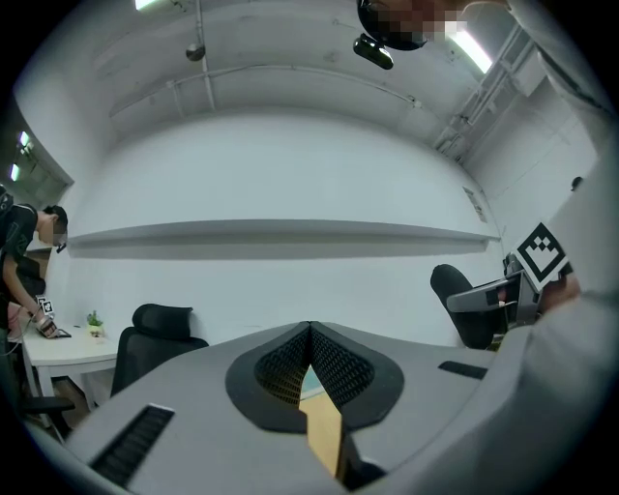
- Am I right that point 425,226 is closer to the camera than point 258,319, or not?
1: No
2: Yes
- 1
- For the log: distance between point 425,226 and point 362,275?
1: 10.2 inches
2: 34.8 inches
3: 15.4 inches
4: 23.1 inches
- 4
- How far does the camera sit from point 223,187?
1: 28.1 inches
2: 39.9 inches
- 1
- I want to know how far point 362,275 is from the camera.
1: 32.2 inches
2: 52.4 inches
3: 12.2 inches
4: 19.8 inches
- 1
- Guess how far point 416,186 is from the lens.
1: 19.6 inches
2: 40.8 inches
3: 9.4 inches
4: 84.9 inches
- 2
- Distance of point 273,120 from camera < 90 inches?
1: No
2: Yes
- 2
